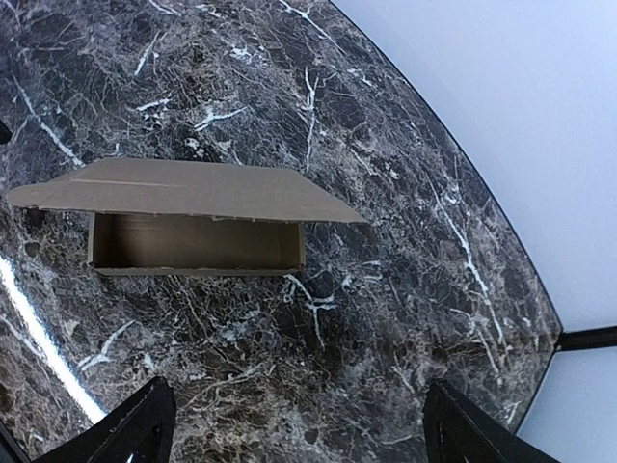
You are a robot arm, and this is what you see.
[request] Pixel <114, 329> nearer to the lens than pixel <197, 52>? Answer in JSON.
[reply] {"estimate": true}
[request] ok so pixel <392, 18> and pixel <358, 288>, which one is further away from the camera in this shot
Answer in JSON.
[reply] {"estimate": "pixel <392, 18>"}
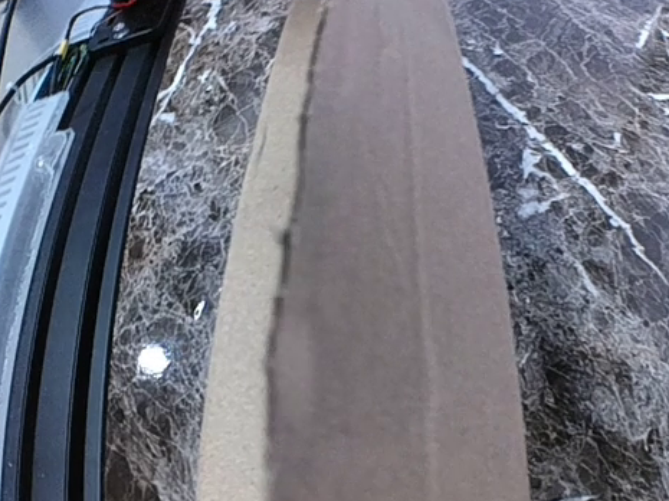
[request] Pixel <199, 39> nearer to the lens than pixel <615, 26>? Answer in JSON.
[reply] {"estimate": false}
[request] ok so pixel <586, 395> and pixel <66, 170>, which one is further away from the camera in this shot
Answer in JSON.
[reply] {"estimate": "pixel <66, 170>"}
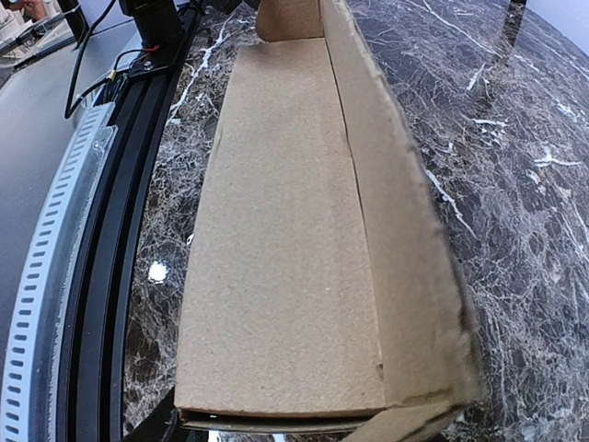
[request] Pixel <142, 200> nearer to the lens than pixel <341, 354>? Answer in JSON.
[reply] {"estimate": false}
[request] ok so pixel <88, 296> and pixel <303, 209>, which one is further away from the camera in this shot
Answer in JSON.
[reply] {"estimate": "pixel <88, 296>"}
